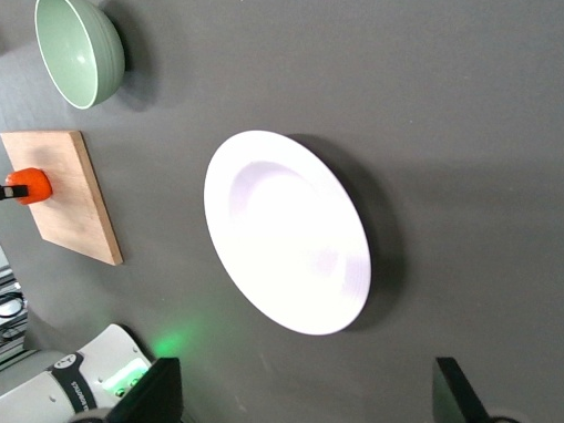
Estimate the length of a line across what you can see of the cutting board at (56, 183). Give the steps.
Actual size ≈ 23.8 cm
Edges: (39, 131), (80, 253)
Size in pixels = √((80 − 39)² + (253 − 131)²) = 129 px
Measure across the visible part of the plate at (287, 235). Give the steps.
Actual size ≈ 21.4 cm
Edges: (233, 136), (341, 329)
Size in pixels = √((341 − 233)² + (329 − 136)²) = 221 px
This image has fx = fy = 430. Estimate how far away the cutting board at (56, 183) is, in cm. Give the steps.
Depth = focal length × actual size ÷ size in pixels = 430 × 23.8 ÷ 129 = 79.3 cm
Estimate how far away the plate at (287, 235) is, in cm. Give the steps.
Depth = focal length × actual size ÷ size in pixels = 430 × 21.4 ÷ 221 = 41.6 cm
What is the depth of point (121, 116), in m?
0.588
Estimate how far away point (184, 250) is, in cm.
61.7
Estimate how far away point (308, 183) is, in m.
0.397
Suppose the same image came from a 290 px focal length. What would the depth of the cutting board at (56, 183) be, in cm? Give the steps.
Depth = focal length × actual size ÷ size in pixels = 290 × 23.8 ÷ 129 = 53.5 cm
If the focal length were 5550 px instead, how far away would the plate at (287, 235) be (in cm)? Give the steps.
Depth = focal length × actual size ÷ size in pixels = 5550 × 21.4 ÷ 221 = 537.4 cm
